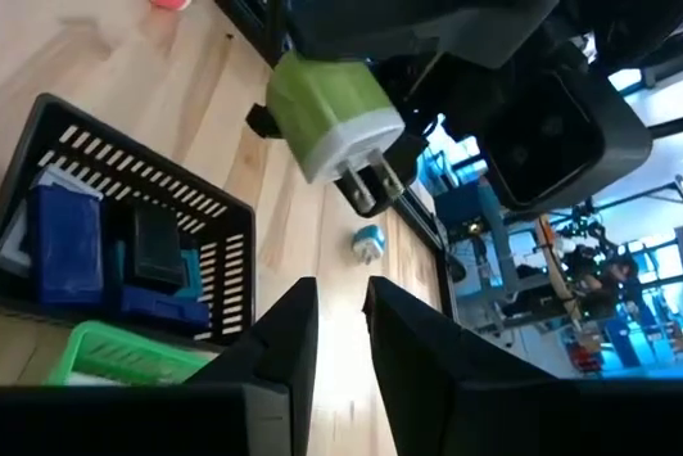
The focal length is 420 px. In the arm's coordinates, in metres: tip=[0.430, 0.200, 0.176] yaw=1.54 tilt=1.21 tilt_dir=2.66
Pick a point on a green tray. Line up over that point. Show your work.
Green tray: at (109, 353)
Where the gripper would land: (52, 413)
Gap right in the picture: about 0.002 m
Gap up in the picture: about 0.021 m
Picture right, in the arm's axes = (cos(yaw), sin(yaw)) = (cos(1.54), sin(1.54)) = (0.031, 1.000)
Picture up, in the arm's axes = (-sin(yaw), cos(yaw)) = (-1.000, 0.031)
Move = gap right * picture right + gap up * picture up = 0.002 * (0.031, 1.000) + 0.021 * (-1.000, 0.031) = (-0.021, 0.003) m
Goal = tip + move = (0.430, 0.200) + (-0.021, 0.003) = (0.409, 0.203) m
Distance to move = sqrt((-0.021)^2 + 0.003^2) = 0.021 m
Already lined up (within 0.02 m)? 0.021 >= 0.02, so no
